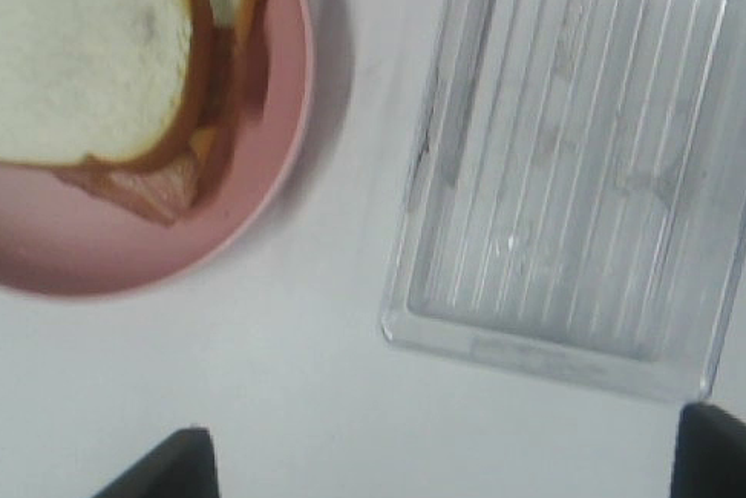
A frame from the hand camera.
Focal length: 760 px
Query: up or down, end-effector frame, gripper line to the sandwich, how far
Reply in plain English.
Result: Moving 48 mm up aligns it.
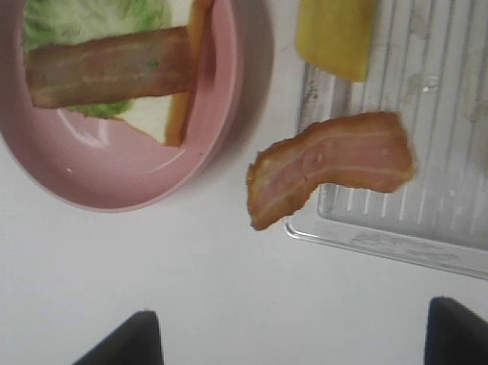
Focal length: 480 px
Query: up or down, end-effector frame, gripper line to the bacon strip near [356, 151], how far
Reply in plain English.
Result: Moving 5 mm up aligns it.
